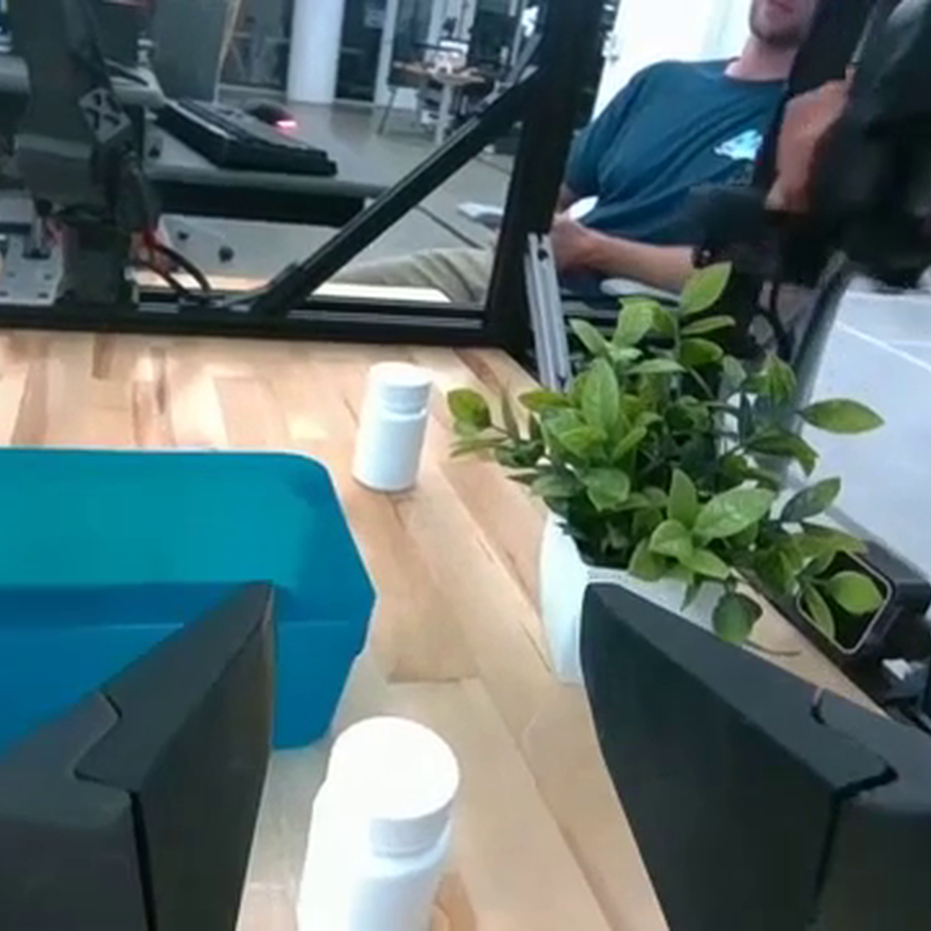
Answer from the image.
Along the camera's viewing axis, the white cap at pixel (391,771) is 229 mm out.
Centering the tool tip on the bottle at pixel (381,826) calls for a sideways translation of 4 mm left.
To center the white cap at pixel (391,771) on the tool axis, the gripper moves 1 mm left and 99 mm down.
With respect to the gripper tips, the lateral displacement of the teal basket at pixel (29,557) is 161 mm left.
Seen from the camera, the teal basket lies at a depth of 384 mm.
